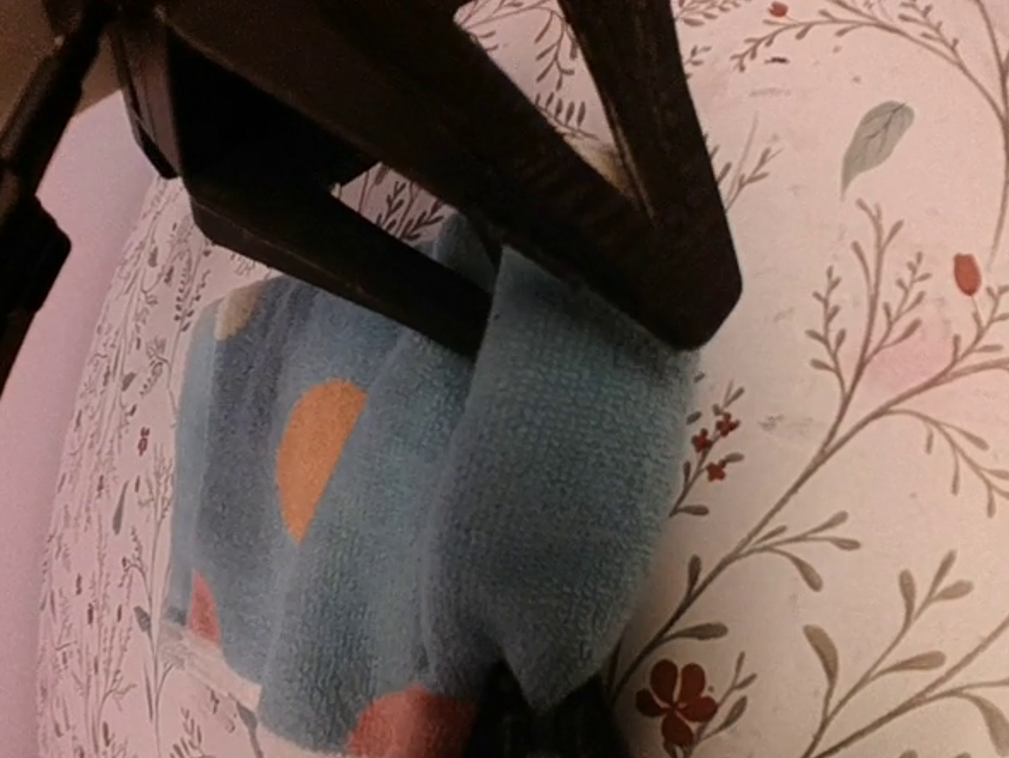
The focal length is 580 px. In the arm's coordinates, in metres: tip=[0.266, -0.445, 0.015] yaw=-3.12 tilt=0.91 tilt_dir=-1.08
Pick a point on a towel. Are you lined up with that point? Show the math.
Towel: pixel (404, 450)
Spot straight below the gripper: (576, 678)
Gap right in the picture ~ -0.028 m
Gap up in the picture ~ 0.045 m
Picture right, in the arm's axes = (cos(yaw), sin(yaw)) = (cos(-3.12), sin(-3.12)) = (-1.000, -0.022)
Picture up, in the arm's axes = (-sin(yaw), cos(yaw)) = (0.022, -1.000)
Move = gap right * picture right + gap up * picture up = -0.028 * (-1.000, -0.022) + 0.045 * (0.022, -1.000) = (0.029, -0.044) m
Goal = tip + move = (0.266, -0.445) + (0.029, -0.044) = (0.295, -0.489) m
Length of the move = sqrt(0.029**2 + (-0.044)**2) = 0.053 m
Lined up (within 0.02 m)? 0.053 >= 0.02, so no
